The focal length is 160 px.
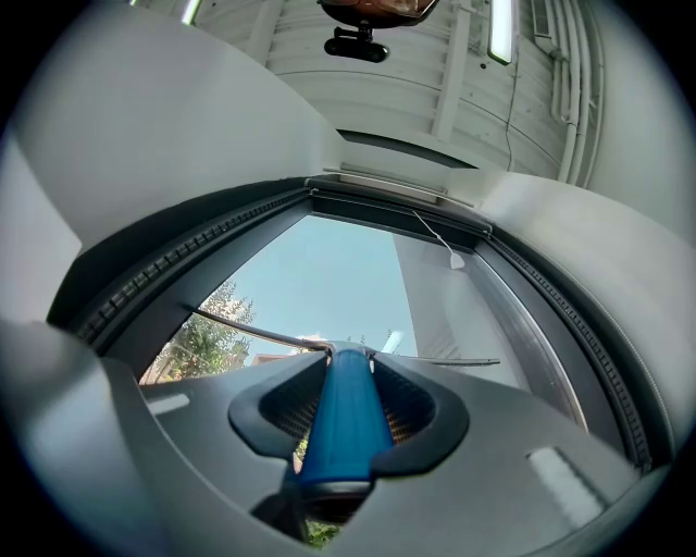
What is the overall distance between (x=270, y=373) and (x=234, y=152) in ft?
1.085

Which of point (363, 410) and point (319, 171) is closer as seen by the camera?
point (363, 410)

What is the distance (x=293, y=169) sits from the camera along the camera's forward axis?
424 mm

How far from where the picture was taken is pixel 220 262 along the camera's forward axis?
0.199 meters

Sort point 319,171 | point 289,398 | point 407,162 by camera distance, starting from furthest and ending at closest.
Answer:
point 407,162 > point 319,171 > point 289,398

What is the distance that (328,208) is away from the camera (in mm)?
539

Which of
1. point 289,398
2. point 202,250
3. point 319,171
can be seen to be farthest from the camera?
point 319,171

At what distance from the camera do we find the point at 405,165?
1.019 m

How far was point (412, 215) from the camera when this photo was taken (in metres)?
0.502

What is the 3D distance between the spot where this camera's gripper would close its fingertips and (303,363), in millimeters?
32

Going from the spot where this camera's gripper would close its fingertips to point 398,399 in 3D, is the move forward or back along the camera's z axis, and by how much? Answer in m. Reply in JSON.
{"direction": "back", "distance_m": 0.032}

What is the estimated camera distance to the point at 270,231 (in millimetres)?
322

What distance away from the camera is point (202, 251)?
163 millimetres

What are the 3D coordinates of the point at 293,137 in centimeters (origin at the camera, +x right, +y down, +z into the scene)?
(-16.3, -37.3, 36.0)

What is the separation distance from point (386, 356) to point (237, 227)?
0.877 ft

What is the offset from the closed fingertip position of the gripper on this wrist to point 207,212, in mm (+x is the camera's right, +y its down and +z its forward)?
(-205, -142, 79)

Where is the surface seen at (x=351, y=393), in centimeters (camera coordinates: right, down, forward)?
(0.0, 6.7, 8.0)

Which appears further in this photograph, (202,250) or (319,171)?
(319,171)

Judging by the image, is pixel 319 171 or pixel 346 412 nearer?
pixel 346 412

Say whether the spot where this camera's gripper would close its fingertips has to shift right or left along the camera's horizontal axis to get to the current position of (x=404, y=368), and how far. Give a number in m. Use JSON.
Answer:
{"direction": "right", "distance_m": 0.034}

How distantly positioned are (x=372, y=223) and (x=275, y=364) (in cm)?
55.0

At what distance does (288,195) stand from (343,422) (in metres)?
0.442

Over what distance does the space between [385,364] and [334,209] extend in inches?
21.05

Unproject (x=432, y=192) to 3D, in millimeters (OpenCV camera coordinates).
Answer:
(363, -370, 659)

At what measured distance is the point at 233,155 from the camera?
0.673 feet

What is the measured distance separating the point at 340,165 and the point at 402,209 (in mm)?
765

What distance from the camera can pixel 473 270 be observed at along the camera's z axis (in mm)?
501
